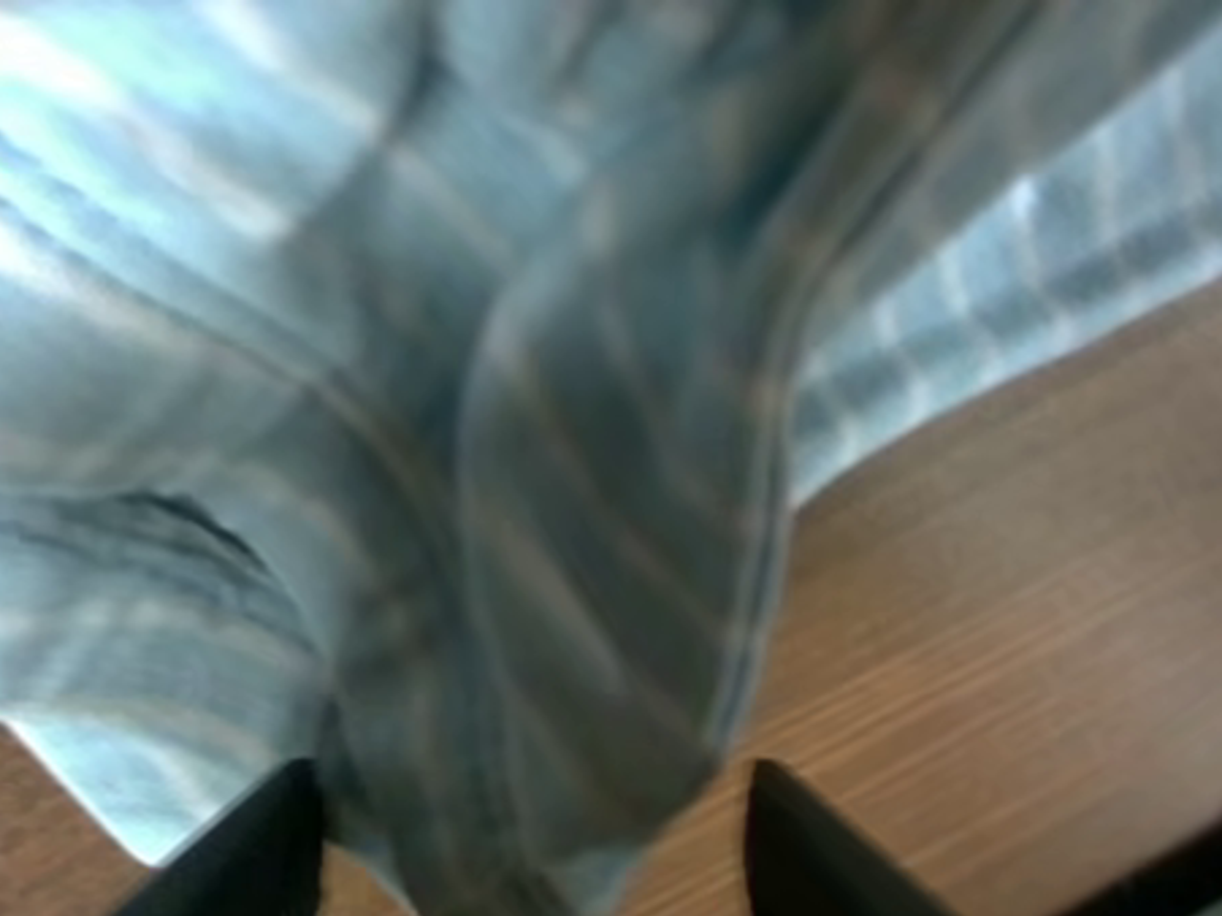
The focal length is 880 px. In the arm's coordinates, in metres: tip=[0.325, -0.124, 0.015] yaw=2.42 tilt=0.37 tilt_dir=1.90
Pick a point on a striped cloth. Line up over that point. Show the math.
Striped cloth: at (312, 342)
Going straight down, the gripper lands at: (518, 763)
Gap right in the picture ≈ -0.014 m
Gap up in the picture ≈ 0.048 m
Picture right, in the arm's axes = (cos(yaw), sin(yaw)) = (cos(2.42), sin(2.42)) = (-0.751, 0.661)
Picture up, in the arm's axes = (-sin(yaw), cos(yaw)) = (-0.661, -0.751)
Move = gap right × picture right + gap up × picture up = -0.014 × (-0.751, 0.661) + 0.048 × (-0.661, -0.751) = (-0.021, -0.045) m
Target = tip + move = (0.325, -0.124) + (-0.021, -0.045) = (0.304, -0.169) m
Length of the move = √((-0.021)² + (-0.045)²) = 0.050 m
Lined up before the move (within 0.02 m)? 0.050 ≥ 0.02, so no
